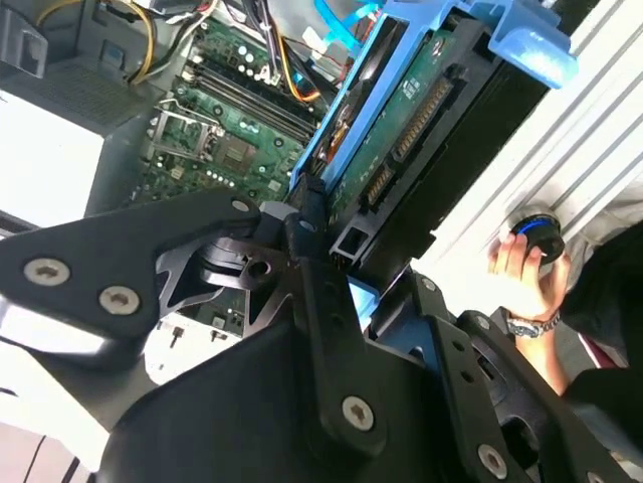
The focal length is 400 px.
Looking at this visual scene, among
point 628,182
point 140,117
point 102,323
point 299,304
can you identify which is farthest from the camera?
point 628,182

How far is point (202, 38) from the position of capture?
388 mm

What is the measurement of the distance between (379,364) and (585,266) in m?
0.901

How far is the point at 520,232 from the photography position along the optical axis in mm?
500

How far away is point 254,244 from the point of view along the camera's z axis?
4.36 inches

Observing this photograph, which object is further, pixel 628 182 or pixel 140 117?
pixel 628 182

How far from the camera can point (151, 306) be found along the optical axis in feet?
0.226

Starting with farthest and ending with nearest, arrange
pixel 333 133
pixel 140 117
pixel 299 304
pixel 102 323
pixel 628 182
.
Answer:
1. pixel 628 182
2. pixel 140 117
3. pixel 333 133
4. pixel 299 304
5. pixel 102 323

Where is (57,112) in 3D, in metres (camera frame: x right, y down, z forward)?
(-0.204, -0.099, 0.307)

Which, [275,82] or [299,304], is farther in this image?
[275,82]

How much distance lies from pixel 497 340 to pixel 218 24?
39.8 cm

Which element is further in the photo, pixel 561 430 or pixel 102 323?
pixel 561 430

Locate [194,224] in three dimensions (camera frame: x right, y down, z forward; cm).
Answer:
(-2.9, -0.3, 9.3)

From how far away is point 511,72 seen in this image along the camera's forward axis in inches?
3.50

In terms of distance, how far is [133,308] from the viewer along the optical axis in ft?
0.219

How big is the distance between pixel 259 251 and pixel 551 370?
69.9 centimetres

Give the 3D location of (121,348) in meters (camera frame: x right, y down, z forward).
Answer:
(-0.031, 0.017, 0.062)

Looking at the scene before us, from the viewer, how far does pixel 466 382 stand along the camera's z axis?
0.082m

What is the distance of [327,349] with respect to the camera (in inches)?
2.84

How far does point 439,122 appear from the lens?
0.319 ft

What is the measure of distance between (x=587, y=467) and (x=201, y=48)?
1.433 ft

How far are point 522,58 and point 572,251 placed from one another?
2.757 ft

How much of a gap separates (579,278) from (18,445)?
5.220 ft
